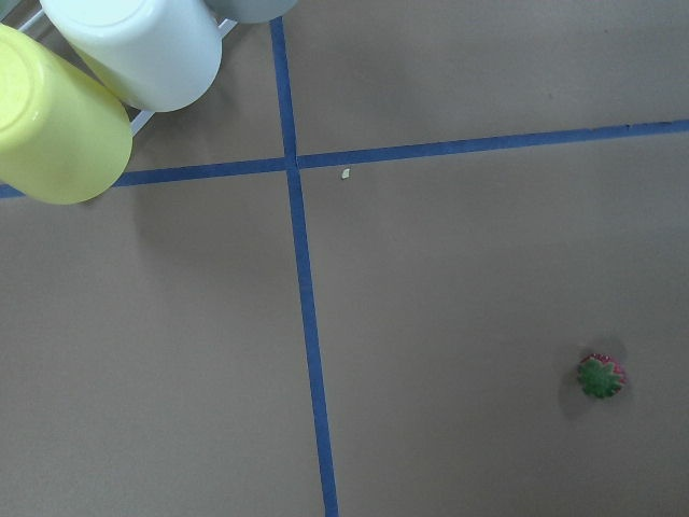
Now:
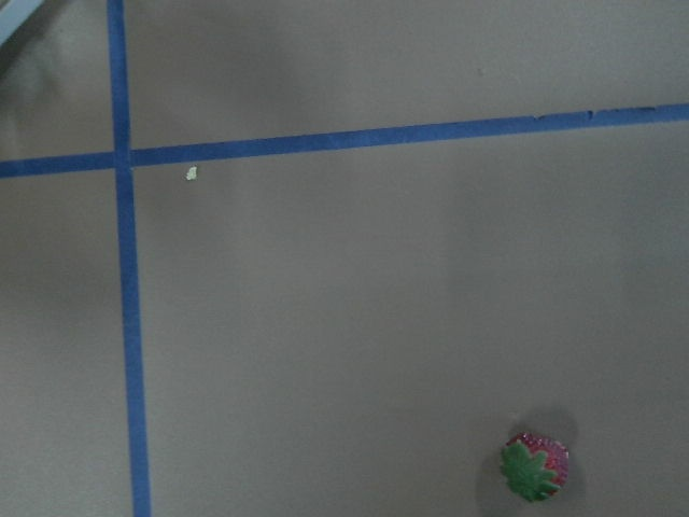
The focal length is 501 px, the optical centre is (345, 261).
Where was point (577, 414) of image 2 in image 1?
[626, 339]
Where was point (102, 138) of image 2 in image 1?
[275, 147]
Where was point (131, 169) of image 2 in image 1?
[299, 171]
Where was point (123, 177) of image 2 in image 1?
[293, 176]
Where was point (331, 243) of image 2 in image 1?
[449, 223]
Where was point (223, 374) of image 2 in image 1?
[376, 322]
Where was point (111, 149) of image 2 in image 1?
[282, 155]
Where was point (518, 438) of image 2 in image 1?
[590, 357]
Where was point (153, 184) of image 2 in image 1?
[316, 182]
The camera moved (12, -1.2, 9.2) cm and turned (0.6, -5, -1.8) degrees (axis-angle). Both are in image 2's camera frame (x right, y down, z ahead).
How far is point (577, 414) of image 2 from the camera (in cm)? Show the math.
Match in image 1: (626, 339)
Lens distortion: small
Corrected for the turn = (626, 339) rotated by (-0.6, 5, 1.8) degrees = (684, 359)
Parallax in x = 684 - 577 = 107 px
Pixels from centre = 684 - 345 = 339 px
Depth = (focal length × move right - pixels from centre × move ahead) / parallax = (501 × 12 - 339 × 9.2) / 107 = (6012 - 3118.8) / 107 = 2893.2 / 107 = 27.0 cm
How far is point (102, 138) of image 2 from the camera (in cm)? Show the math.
Match in image 1: (275, 147)
Lens distortion: small
Corrected for the turn = (275, 147) rotated by (-0.6, 5, 1.8) degrees = (323, 152)
Parallax in x = 323 - 102 = 221 px
Pixels from centre = 323 - 345 = -22 px
Depth = (focal length × move right - pixels from centre × move ahead) / parallax = (501 × 12 - (-22) × 9.2) / 221 = (6012 - (-202.4)) / 221 = 6214.4 / 221 = 28.1 cm
